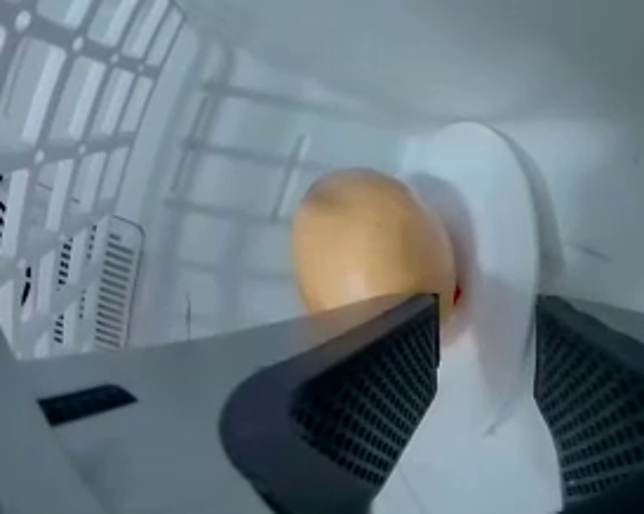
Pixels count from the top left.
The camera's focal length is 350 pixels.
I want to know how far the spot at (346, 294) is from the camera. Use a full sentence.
The distance from the camera to the spot at (346, 294) is 133 mm.
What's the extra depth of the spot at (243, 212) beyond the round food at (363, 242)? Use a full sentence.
Relative to the camera, the spot at (243, 212) is deeper than the round food at (363, 242) by 92 mm.
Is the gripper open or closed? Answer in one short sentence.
The gripper is open.
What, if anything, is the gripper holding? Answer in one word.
Nothing
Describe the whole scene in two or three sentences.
The camera looks into a white basket or bin with a grid of openings along its left side. Inside are a rounded, orange-tan object and a smooth white object that looks like a plate seen at an angle, with a small bit of red showing between them. Two dark gripper fingers with textured pads reach in from the bottom of the view.
